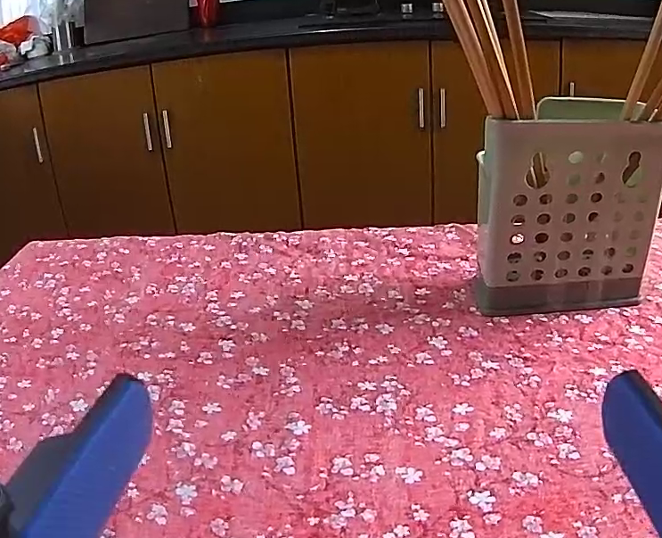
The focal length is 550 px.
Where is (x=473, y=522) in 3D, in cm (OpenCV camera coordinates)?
(6.3, 11.8, 22.8)

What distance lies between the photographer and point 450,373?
12.92 inches

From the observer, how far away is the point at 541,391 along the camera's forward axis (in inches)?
11.91

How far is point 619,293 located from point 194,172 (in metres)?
1.315

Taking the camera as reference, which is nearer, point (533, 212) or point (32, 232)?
point (533, 212)

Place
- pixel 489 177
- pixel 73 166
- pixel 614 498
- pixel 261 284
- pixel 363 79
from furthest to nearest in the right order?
1. pixel 73 166
2. pixel 363 79
3. pixel 261 284
4. pixel 489 177
5. pixel 614 498

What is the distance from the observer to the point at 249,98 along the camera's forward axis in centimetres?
140.8

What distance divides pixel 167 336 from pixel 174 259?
126 mm

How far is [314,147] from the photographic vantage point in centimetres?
147.1

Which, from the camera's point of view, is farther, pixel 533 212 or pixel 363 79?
pixel 363 79

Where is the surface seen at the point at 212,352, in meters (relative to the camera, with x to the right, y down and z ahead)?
(-0.081, 0.057, 0.365)

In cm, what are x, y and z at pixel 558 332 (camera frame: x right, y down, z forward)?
(15.5, 4.5, 35.2)

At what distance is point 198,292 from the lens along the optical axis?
437 millimetres

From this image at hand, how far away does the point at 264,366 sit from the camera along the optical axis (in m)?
0.350

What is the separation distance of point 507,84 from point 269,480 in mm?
256

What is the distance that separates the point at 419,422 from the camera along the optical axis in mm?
293

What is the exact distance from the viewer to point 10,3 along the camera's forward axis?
176.0 centimetres

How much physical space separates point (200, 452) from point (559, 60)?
1.443 metres

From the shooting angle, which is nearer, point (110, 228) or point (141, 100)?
point (141, 100)

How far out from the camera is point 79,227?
1583 mm

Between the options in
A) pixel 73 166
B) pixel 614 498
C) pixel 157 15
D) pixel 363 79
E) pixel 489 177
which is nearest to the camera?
pixel 614 498

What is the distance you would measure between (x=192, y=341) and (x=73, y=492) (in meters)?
0.303

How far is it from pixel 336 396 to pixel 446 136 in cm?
126.1
